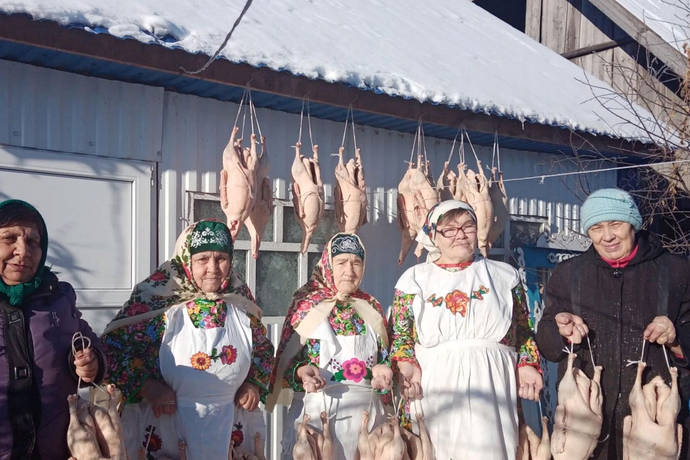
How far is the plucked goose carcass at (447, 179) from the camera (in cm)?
453.5
